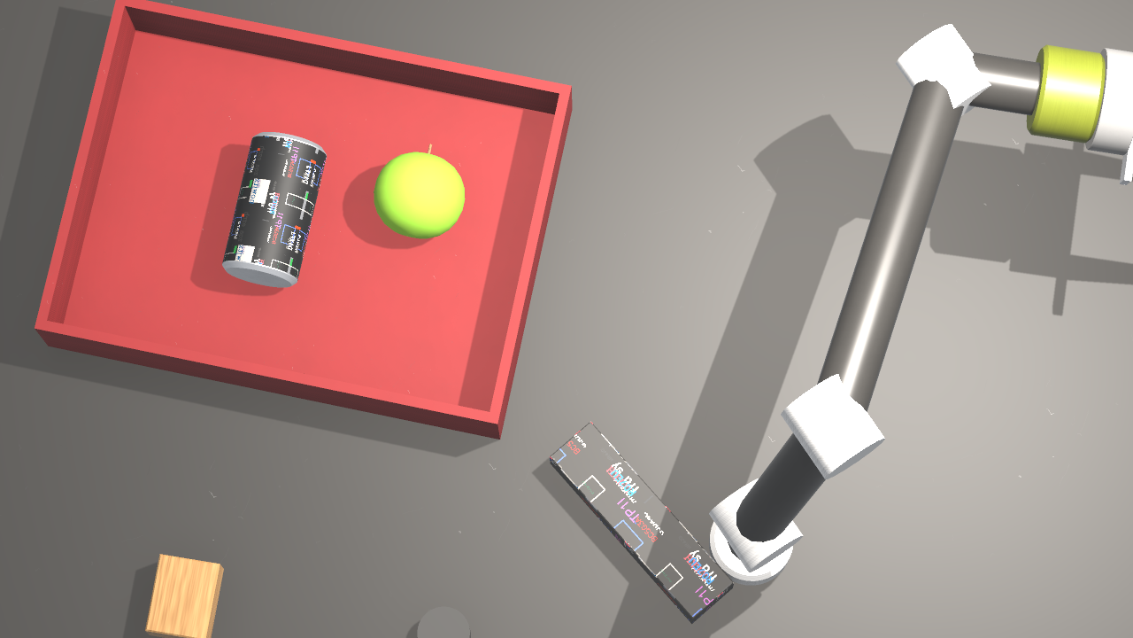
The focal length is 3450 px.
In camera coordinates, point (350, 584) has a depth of two hundred ninety-four centimetres.
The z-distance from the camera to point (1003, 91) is two hundred sixty-five centimetres.
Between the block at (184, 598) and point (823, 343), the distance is fifty-nine centimetres.
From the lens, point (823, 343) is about two hundred ninety-eight centimetres away.
